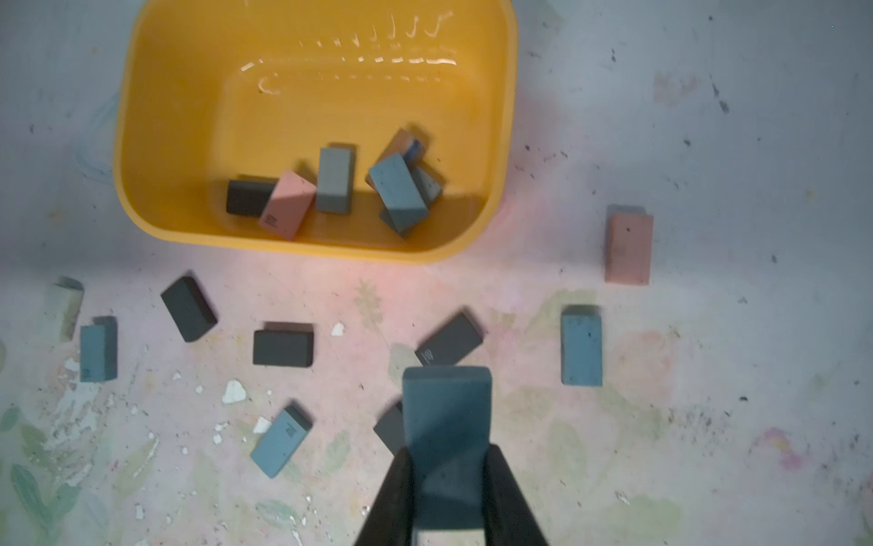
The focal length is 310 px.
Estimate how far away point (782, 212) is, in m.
0.204
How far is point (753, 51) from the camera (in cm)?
21.1
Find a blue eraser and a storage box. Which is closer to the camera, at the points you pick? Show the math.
Blue eraser: pixel (446, 407), depth ≈ 8.4 cm
Storage box: pixel (123, 156), depth ≈ 19.3 cm
Comparison: 8.4 < 19.3
Answer: blue eraser
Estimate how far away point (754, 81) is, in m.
0.210
